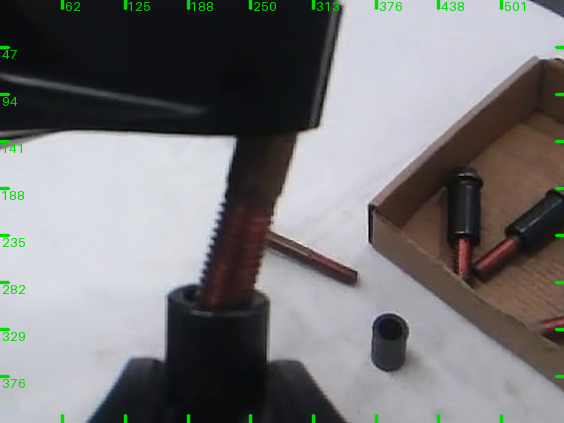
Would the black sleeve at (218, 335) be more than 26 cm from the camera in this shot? no
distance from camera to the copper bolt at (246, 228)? 10.8 cm from the camera.
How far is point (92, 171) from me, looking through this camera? 46.7 cm or so.
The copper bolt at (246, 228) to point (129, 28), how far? Best guess: 3.5 cm.
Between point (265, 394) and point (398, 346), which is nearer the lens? point (265, 394)
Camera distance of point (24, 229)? Its depth is about 44.2 cm.
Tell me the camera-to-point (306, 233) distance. That's 42.2 cm.
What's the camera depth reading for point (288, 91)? Estimated at 9.7 cm.
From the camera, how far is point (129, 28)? Maybe 9.6 cm.
